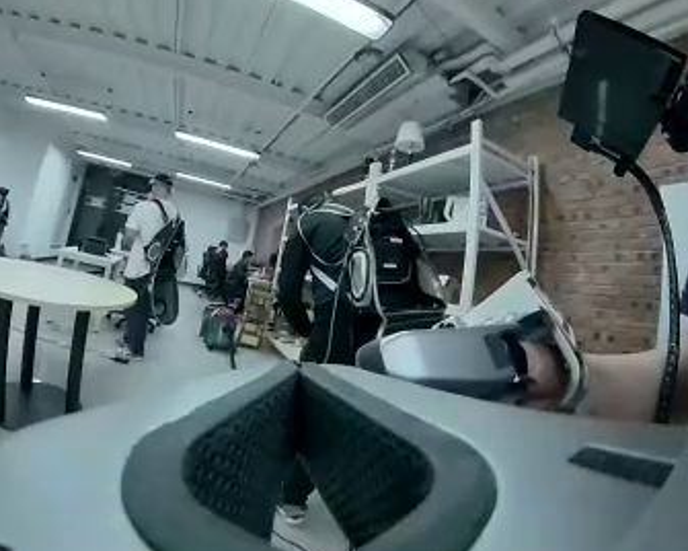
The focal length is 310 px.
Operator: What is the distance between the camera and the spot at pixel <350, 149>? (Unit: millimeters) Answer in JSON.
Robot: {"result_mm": 4183}
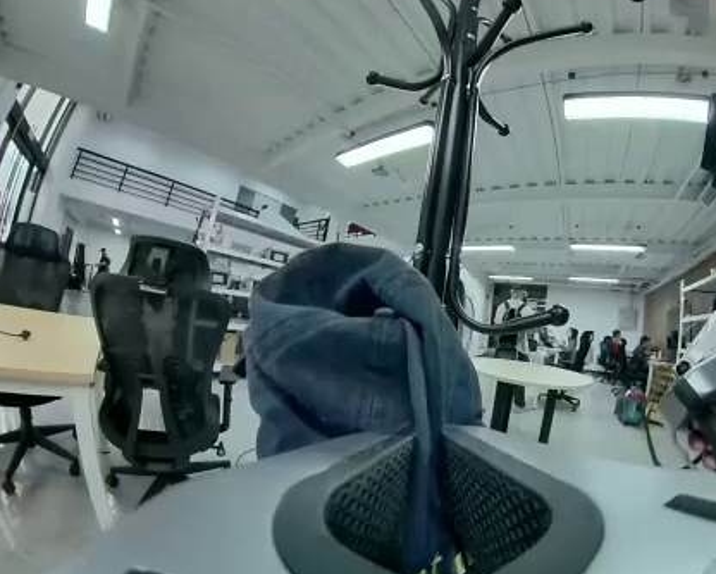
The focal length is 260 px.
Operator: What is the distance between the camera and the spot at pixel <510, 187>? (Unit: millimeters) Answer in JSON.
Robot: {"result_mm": 2999}
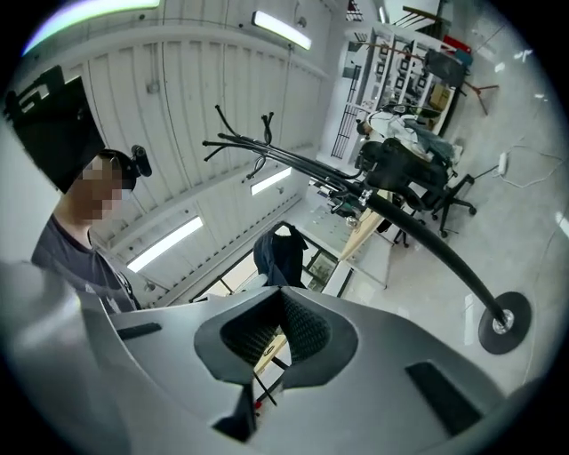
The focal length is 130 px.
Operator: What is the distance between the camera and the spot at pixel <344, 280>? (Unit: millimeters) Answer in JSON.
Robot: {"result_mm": 3287}
